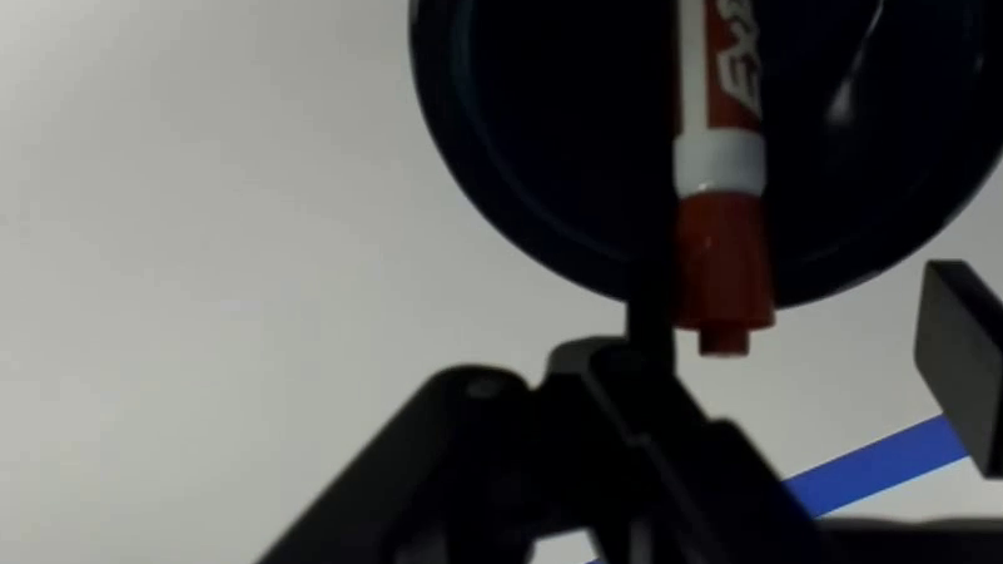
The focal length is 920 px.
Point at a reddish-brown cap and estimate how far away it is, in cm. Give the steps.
Location: (724, 258)
Endpoints: (723, 192), (726, 353)
Apparent size = √((726 - 723)² + (353 - 192)²) = 161 px
True size ≈ 2.9 cm
Depth = focal length · true size / apparent size = 920 · 2.9 / 161 = 16.6 cm
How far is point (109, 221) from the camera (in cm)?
28.3
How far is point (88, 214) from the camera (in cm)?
28.2
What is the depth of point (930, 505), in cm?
33.3
